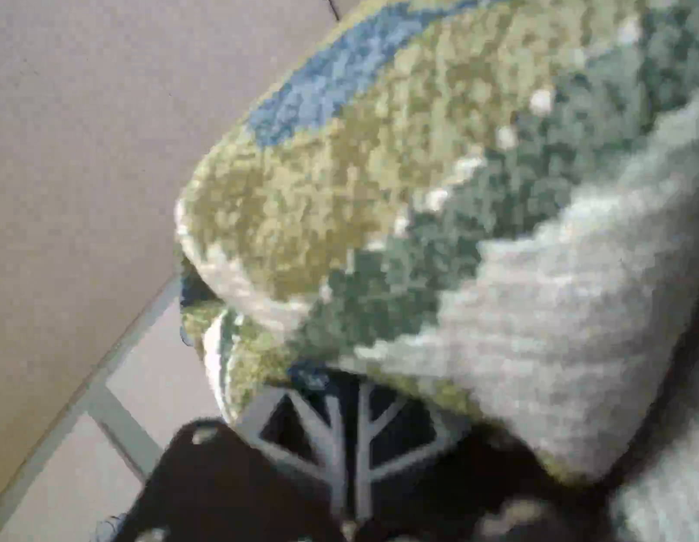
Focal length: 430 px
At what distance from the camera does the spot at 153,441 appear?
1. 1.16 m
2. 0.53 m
1. 1.16 m
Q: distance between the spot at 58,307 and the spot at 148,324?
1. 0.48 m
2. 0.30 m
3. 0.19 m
2. 0.30 m
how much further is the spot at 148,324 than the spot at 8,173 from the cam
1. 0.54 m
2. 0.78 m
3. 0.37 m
3. 0.37 m
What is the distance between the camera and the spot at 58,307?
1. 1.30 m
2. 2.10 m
1. 1.30 m
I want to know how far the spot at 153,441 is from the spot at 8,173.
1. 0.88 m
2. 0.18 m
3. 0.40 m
1. 0.88 m
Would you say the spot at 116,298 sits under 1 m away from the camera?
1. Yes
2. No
2. No
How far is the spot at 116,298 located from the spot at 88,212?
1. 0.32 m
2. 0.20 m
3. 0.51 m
1. 0.32 m
